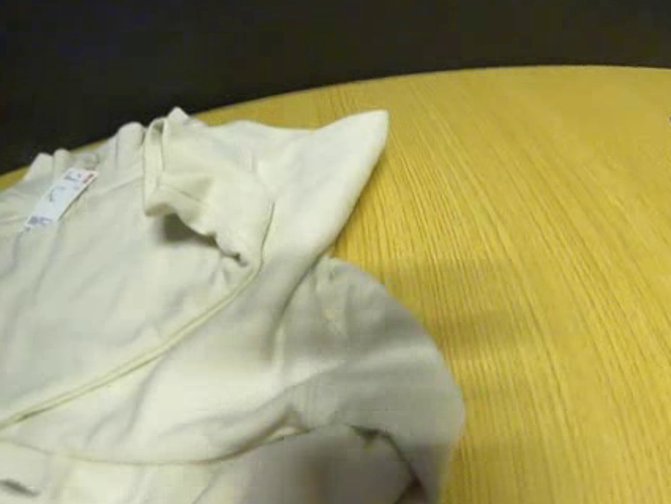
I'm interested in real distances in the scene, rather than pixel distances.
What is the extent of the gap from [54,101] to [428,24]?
0.342 m

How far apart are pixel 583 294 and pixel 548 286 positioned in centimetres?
1.9

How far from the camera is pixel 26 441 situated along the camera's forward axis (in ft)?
0.632

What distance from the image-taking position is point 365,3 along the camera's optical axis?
0.379 m

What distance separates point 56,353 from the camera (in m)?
0.234

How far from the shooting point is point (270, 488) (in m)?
0.131

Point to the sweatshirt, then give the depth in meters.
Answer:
[108,384], 0.214 meters

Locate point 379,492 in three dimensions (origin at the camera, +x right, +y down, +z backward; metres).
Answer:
(0.017, 0.083, -0.141)

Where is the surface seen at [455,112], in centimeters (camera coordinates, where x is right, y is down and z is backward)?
(9.9, -12.8, -39.1)

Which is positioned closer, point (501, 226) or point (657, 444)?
point (657, 444)

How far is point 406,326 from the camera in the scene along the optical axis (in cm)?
20.9

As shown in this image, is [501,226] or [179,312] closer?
[179,312]

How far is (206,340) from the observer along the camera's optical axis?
0.216 meters

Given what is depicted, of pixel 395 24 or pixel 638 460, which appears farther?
pixel 395 24

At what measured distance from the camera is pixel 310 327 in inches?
8.73

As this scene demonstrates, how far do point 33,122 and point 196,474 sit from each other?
41.5cm

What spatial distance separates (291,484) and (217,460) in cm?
5.9

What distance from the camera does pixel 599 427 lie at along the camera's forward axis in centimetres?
17.8
